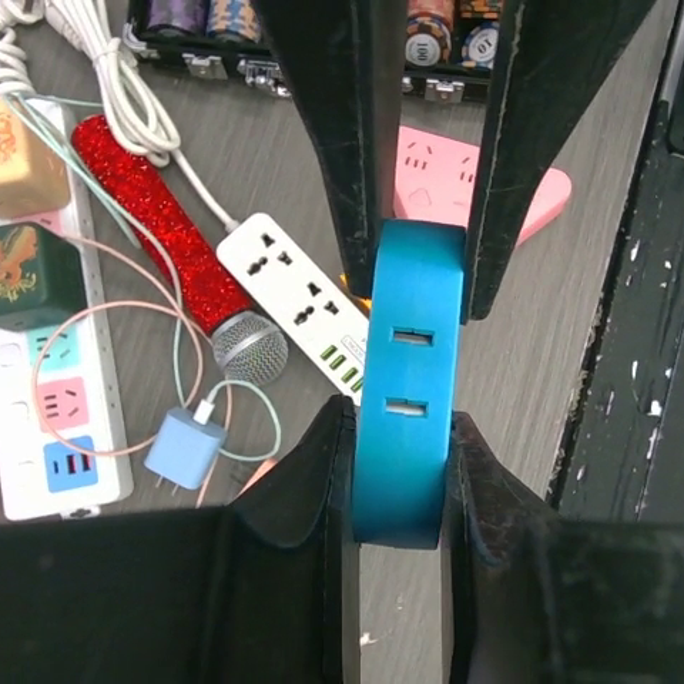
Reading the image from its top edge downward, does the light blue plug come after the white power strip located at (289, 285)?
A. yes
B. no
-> A
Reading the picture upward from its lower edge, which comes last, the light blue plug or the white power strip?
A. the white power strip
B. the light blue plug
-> A
